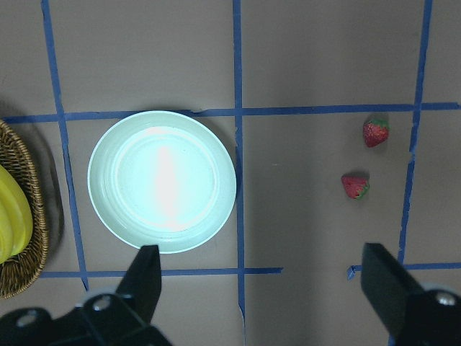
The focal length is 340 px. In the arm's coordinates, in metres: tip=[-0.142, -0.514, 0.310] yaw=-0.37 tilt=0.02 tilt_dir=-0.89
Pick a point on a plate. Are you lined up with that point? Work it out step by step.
Plate: pixel (162, 173)
Going straight down, the gripper lands at: (245, 151)
Error right in the picture ≈ -0.114 m
Error up in the picture ≈ -0.026 m
Picture right, in the arm's axes = (cos(yaw), sin(yaw)) = (cos(-0.37), sin(-0.37)) = (0.932, -0.362)
Picture up, in the arm's axes = (-sin(yaw), cos(yaw)) = (0.362, 0.932)
Move = error right * picture right + error up * picture up = -0.114 * (0.932, -0.362) + (-0.026) * (0.362, 0.932) = (-0.116, 0.017) m
Target = tip + move = (-0.142, -0.514) + (-0.116, 0.017) = (-0.258, -0.497) m
Distance to move = sqrt((-0.116)^2 + 0.017^2) = 0.117 m
Lined up (within 0.02 m)? 0.117 >= 0.02, so no
